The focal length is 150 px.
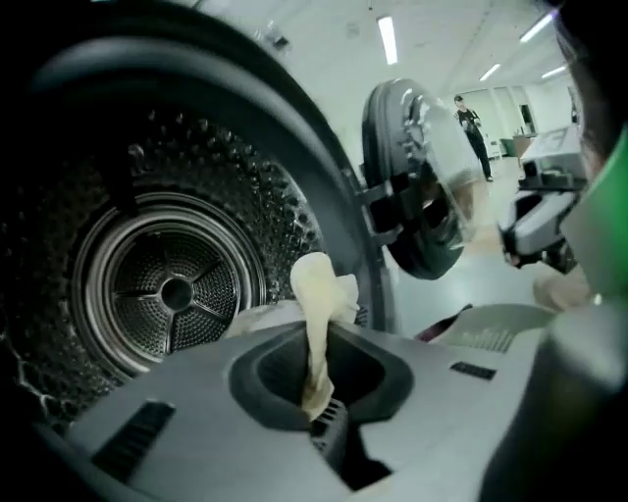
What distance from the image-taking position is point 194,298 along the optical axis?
0.36 metres

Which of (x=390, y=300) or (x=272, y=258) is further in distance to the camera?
(x=272, y=258)

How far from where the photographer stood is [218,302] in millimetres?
417

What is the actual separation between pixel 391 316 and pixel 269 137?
0.32m

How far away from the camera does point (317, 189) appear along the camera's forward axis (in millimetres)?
182

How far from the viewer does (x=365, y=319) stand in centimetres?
20.9

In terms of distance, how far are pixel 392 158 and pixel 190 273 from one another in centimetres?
55.4

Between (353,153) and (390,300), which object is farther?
(390,300)

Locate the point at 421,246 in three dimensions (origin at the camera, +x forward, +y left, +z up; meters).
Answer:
(0.234, -0.192, 0.007)

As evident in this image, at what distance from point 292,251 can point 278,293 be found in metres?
0.18

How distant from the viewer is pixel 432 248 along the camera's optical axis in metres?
0.24

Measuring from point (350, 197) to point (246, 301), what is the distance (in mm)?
482

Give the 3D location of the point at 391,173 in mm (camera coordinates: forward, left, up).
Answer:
(173, -102, 104)

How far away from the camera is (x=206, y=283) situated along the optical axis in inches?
15.72

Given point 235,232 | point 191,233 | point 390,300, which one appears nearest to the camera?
point 390,300

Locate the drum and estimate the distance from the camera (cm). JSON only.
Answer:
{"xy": [178, 285], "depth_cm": 33.1}

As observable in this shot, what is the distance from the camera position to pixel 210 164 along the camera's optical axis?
0.27 metres

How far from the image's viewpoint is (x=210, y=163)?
0.26 meters
